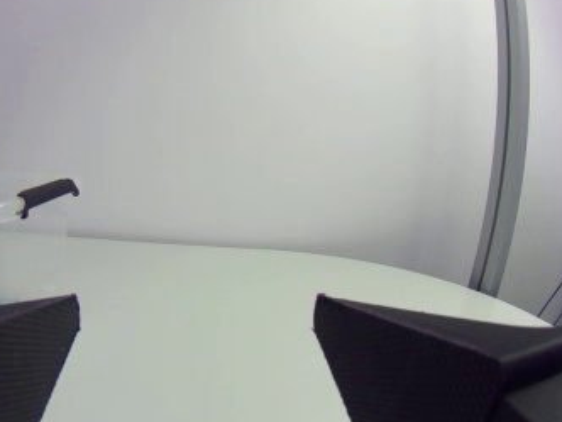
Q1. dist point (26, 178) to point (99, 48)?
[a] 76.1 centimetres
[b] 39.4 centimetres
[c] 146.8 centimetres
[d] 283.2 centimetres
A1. b

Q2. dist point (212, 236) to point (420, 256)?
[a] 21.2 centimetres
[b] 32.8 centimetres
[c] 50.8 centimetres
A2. c

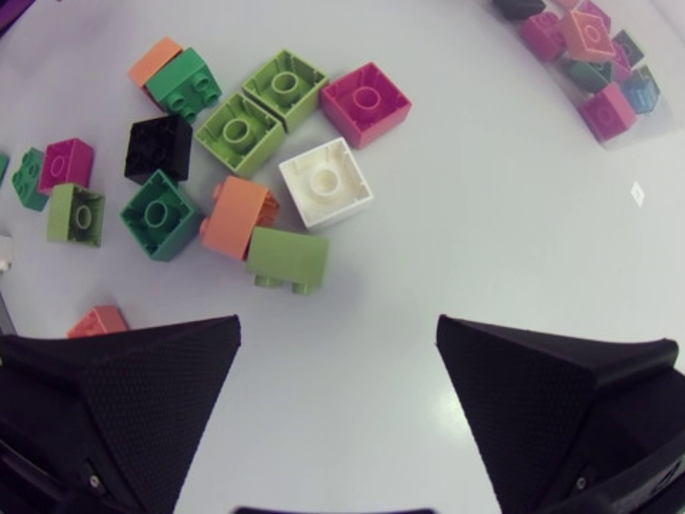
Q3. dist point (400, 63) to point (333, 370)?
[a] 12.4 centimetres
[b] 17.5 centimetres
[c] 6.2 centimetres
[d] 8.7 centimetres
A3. b

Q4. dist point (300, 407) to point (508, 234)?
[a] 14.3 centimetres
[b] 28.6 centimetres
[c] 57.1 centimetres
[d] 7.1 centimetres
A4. a

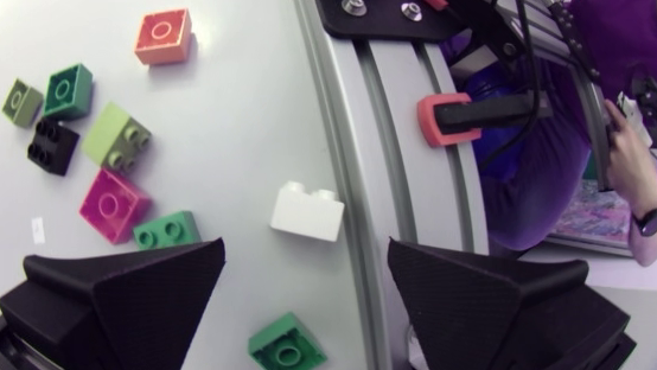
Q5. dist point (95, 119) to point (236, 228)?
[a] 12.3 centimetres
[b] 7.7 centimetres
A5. a

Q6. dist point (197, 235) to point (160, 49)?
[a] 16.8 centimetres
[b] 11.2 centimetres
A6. b

